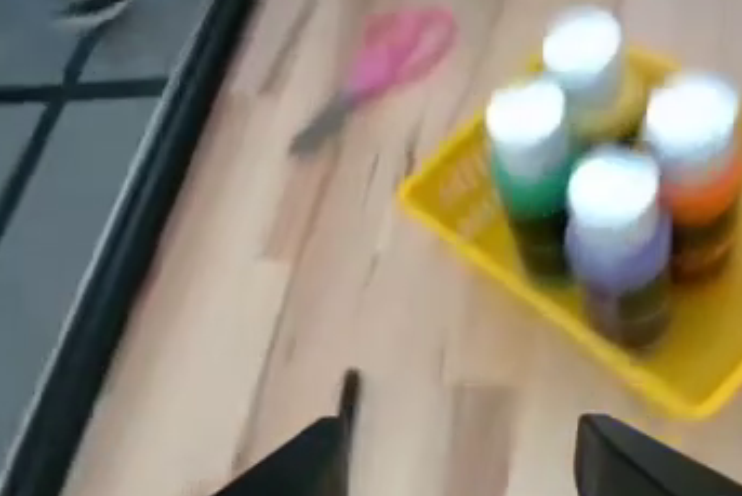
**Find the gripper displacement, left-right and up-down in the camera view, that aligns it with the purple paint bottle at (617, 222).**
Right: 0.052 m, up: 0.014 m

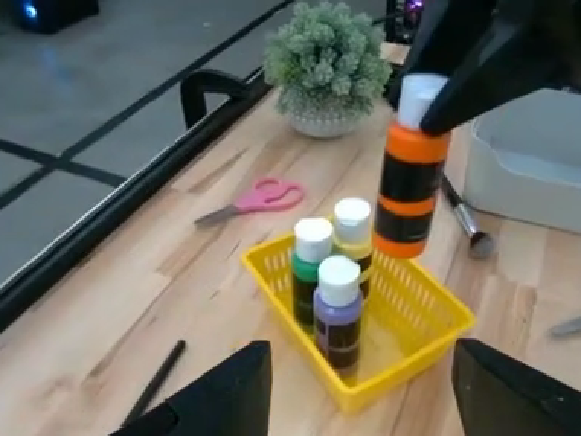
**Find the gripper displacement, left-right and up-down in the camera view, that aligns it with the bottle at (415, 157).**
Right: 0.035 m, up: 0.028 m

